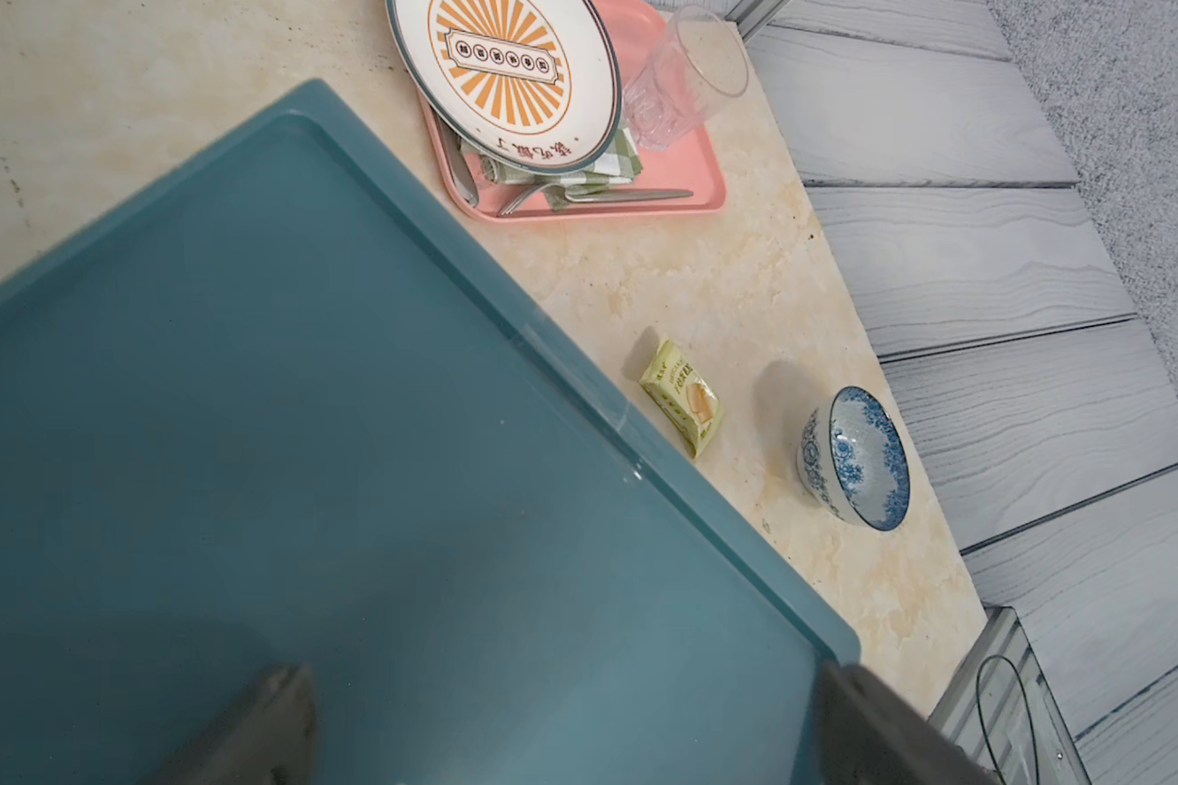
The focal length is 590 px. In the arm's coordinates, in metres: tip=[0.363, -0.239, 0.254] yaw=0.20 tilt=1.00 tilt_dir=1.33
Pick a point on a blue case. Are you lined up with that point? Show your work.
Blue case: pixel (256, 440)
Spot straight below the gripper: (465, 665)
Error right in the picture: about -0.043 m
Error up in the picture: about 0.038 m
Picture right, in the arm's axes = (cos(yaw), sin(yaw)) = (cos(0.20), sin(0.20)) = (0.980, 0.199)
Picture up, in the arm's axes = (-sin(yaw), cos(yaw)) = (-0.199, 0.980)
Move = error right * picture right + error up * picture up = -0.043 * (0.980, 0.199) + 0.038 * (-0.199, 0.980) = (-0.050, 0.029) m
New position = tip + move = (0.363, -0.239) + (-0.050, 0.029) = (0.313, -0.210) m
Length of the move = sqrt((-0.050)^2 + 0.029^2) = 0.058 m
Lined up (within 0.02 m)? 0.058 >= 0.02, so no
